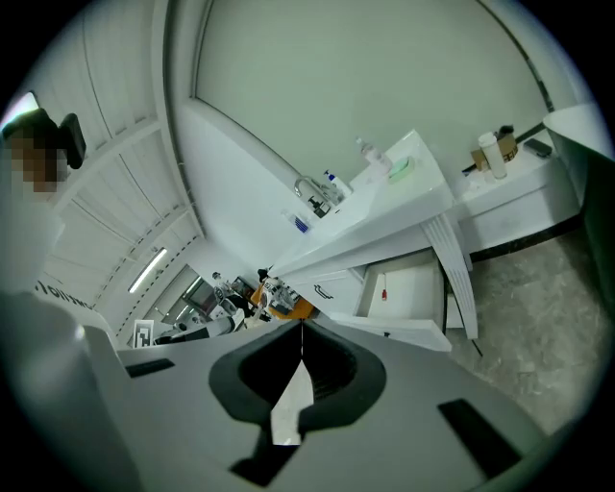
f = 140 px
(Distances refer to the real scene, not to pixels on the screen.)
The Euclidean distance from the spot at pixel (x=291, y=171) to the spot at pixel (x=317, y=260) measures 0.87m.
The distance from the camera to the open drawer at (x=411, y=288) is 0.37m.
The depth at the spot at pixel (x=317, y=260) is 0.48m.
